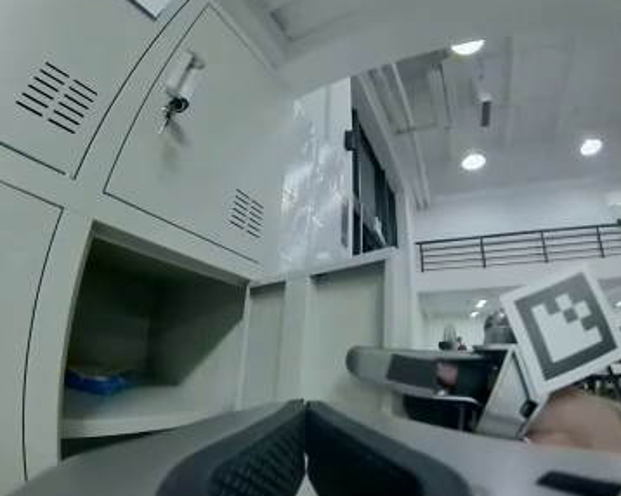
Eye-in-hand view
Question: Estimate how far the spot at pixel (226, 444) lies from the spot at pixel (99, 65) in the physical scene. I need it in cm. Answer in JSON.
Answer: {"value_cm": 37.2}

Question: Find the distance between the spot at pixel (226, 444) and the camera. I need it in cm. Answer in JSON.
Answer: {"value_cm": 6.3}

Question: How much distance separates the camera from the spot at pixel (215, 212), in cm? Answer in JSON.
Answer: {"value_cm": 35.6}

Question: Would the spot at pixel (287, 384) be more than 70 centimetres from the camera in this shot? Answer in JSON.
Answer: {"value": false}

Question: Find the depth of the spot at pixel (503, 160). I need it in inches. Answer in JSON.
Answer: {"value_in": 199.9}

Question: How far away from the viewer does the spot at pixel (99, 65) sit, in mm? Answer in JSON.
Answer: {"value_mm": 215}

